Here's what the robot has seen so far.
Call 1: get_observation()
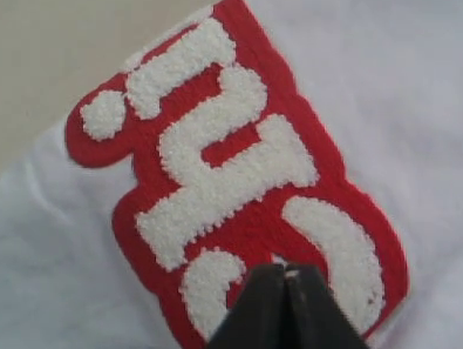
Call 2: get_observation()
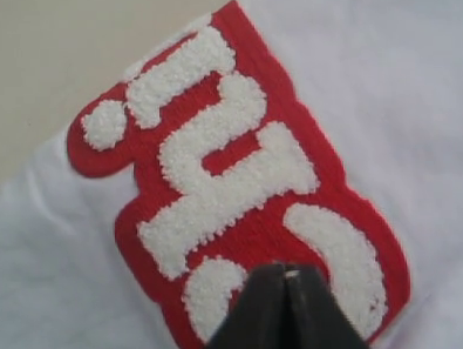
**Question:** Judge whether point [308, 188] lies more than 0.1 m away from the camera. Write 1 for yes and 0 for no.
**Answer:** 1

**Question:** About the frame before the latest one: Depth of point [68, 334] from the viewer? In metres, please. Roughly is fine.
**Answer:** 0.25

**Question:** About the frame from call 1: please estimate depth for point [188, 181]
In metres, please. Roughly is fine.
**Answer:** 0.21

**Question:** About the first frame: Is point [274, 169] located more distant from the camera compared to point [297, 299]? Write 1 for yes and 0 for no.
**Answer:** 1

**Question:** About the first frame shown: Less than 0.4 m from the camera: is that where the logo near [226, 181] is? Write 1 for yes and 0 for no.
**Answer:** 1

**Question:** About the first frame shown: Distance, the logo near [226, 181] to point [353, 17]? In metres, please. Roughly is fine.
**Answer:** 0.08

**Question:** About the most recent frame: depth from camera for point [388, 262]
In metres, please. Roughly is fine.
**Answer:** 0.19

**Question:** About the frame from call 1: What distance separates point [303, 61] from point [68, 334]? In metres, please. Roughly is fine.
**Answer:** 0.15

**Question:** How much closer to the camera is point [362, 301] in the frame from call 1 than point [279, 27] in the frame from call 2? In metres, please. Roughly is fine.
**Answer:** 0.03

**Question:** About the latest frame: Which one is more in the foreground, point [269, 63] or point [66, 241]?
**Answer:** point [269, 63]

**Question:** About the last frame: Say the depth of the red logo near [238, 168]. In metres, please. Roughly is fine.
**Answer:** 0.21

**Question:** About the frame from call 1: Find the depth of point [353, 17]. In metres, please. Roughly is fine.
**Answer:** 0.22

